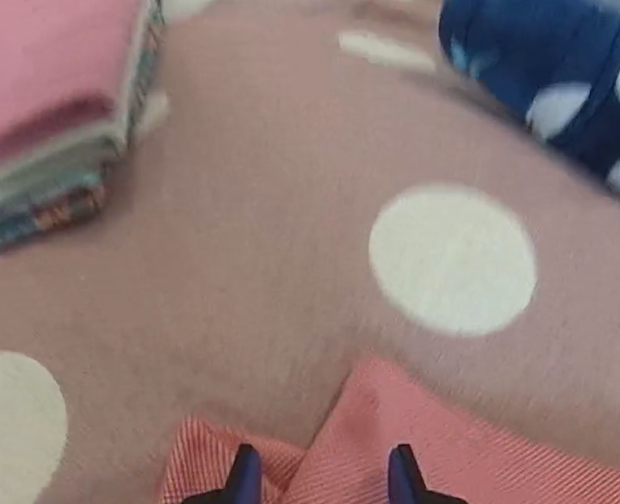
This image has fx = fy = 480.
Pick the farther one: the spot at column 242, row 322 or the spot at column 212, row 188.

The spot at column 212, row 188.

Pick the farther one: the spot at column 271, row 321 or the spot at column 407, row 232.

The spot at column 407, row 232.

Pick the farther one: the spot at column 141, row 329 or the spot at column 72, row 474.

The spot at column 141, row 329.

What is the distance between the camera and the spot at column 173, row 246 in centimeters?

17.3 cm.

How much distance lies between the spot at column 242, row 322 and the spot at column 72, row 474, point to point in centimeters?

7.3 cm.

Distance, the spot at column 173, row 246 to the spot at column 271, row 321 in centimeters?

5.0 cm.

